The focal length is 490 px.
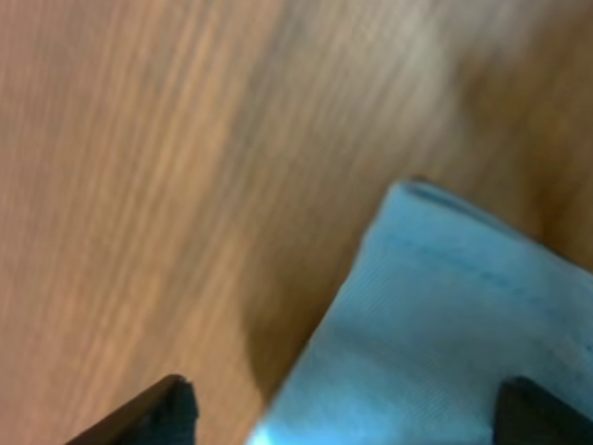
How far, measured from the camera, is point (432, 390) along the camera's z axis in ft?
0.310

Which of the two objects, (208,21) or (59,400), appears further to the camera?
(59,400)

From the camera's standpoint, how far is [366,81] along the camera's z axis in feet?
0.277

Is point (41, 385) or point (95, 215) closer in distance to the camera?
point (95, 215)

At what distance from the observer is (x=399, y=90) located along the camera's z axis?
82 millimetres

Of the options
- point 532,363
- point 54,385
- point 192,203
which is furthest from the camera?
point 54,385

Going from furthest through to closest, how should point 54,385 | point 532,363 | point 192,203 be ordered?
point 54,385 → point 192,203 → point 532,363

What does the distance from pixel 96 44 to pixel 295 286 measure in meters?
0.066

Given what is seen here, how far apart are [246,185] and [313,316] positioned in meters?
0.031

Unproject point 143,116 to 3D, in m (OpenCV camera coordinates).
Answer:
(-0.032, -0.023, 0.108)

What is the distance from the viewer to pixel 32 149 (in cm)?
12.5

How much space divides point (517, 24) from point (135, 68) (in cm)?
7.5

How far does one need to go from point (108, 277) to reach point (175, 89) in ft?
0.173

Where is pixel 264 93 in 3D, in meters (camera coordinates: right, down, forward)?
(-0.006, -0.025, 0.094)

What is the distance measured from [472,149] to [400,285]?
0.029 m

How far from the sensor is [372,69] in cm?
8.3

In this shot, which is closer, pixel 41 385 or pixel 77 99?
pixel 77 99

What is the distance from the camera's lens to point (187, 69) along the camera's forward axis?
0.099 m

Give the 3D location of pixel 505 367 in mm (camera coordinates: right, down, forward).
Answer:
(39, 27, 87)

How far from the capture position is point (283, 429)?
4.47 inches

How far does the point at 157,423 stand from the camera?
80 mm

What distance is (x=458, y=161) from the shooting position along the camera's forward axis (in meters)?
0.081

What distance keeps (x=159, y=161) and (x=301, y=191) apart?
0.034 m
